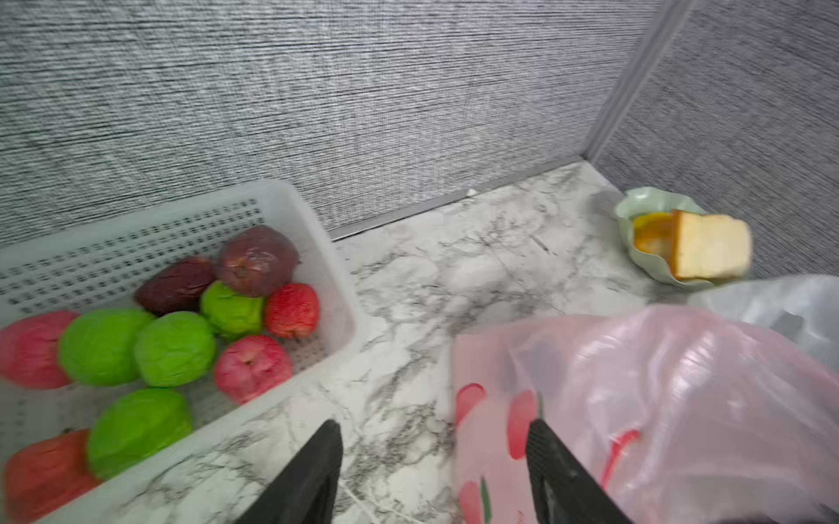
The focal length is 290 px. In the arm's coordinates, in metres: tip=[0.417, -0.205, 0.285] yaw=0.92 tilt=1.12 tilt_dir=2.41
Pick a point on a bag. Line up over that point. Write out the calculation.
Bag: pixel (683, 401)
Going straight down, the gripper lands at: (390, 481)
Gap right in the picture ≈ 0.205 m
Gap up in the picture ≈ 0.038 m
Picture right, in the arm's axes = (cos(yaw), sin(yaw)) = (cos(0.92), sin(0.92)) = (0.606, 0.796)
Picture up, in the arm's axes = (-sin(yaw), cos(yaw)) = (-0.796, 0.606)
Move = gap right · picture right + gap up · picture up = 0.205 · (0.606, 0.796) + 0.038 · (-0.796, 0.606) = (0.094, 0.186) m
New position = tip + move = (0.417, -0.205) + (0.094, 0.186) = (0.511, -0.019) m
Distance to move = √(0.094² + 0.186²) = 0.208 m
Lined up already (within 0.02 m)? 0.208 ≥ 0.02, so no
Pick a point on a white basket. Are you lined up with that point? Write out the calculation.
White basket: pixel (80, 270)
Going straight down, the gripper lands at: (390, 481)
Gap right in the picture ≈ -0.348 m
Gap up in the picture ≈ 0.172 m
Picture right, in the arm's axes = (cos(yaw), sin(yaw)) = (cos(0.92), sin(0.92)) = (0.606, 0.796)
Picture up, in the arm's axes = (-sin(yaw), cos(yaw)) = (-0.796, 0.606)
Move = gap right · picture right + gap up · picture up = -0.348 · (0.606, 0.796) + 0.172 · (-0.796, 0.606) = (-0.348, -0.173) m
New position = tip + move = (0.417, -0.205) + (-0.348, -0.173) = (0.069, -0.378) m
Distance to move = √((-0.348)² + (-0.173)²) = 0.389 m
Lined up (within 0.02 m)? 0.389 ≥ 0.02, so no
